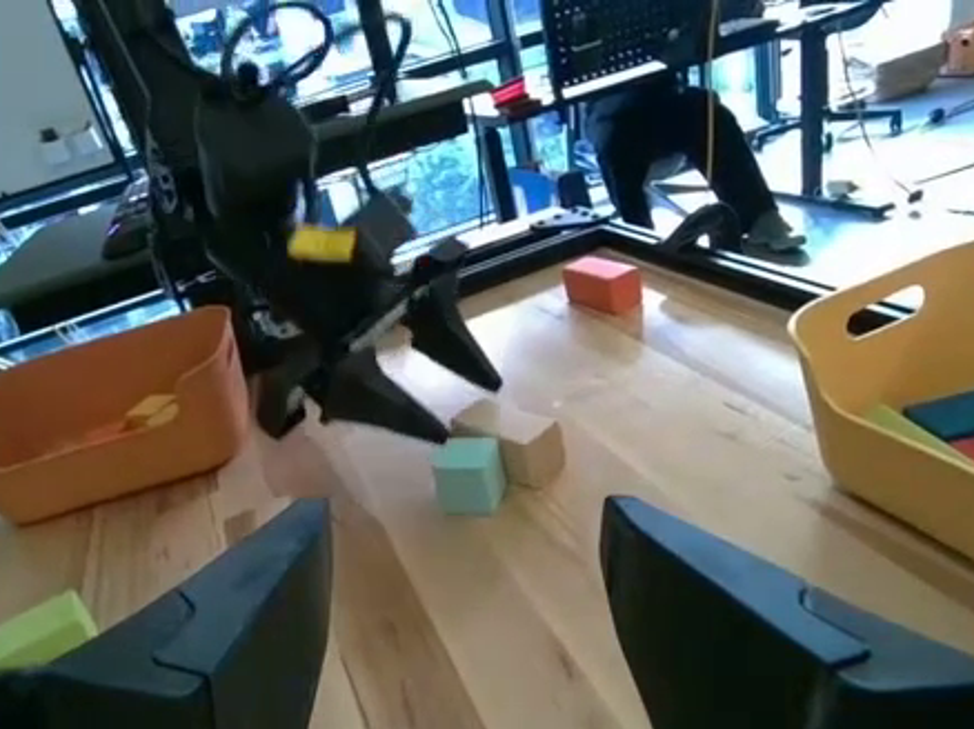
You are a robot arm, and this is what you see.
1. If pixels are streamed from the bottom row upward, does the blue block at pixel (470, 478) arrive before the light green bar block at pixel (54, 625)?
No.
2. After a quarter turn to the right, which edge would the light green bar block at pixel (54, 625) be closer to, the bottom or top?
Top.
3. Approaching the blue block at pixel (470, 478) to sweep it over to the light green bar block at pixel (54, 625): come at it from the left or right, in camera terms?
Right.
4. If the picture were mirrored top-to-bottom, would the light green bar block at pixel (54, 625) then sit nearer the bottom edge than the blue block at pixel (470, 478)?
No.
